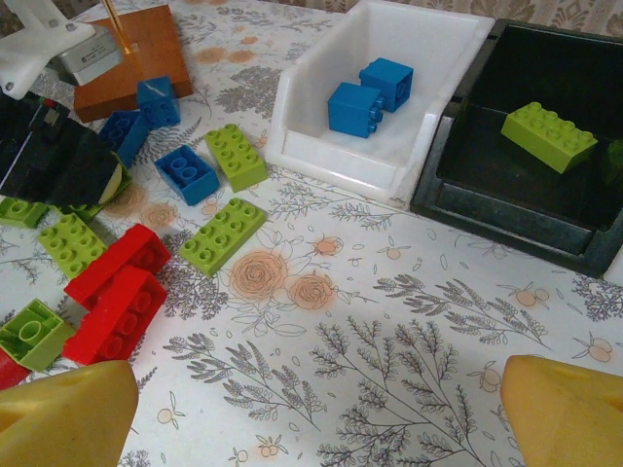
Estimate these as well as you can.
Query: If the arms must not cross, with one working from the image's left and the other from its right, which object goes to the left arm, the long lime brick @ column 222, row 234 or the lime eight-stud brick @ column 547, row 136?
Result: The long lime brick
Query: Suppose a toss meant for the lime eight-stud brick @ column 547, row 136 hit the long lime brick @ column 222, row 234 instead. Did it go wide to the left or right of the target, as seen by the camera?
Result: Left
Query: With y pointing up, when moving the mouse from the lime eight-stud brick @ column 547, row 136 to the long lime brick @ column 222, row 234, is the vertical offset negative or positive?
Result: Negative
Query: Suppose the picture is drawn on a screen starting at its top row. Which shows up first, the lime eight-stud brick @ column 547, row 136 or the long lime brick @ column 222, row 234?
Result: The lime eight-stud brick
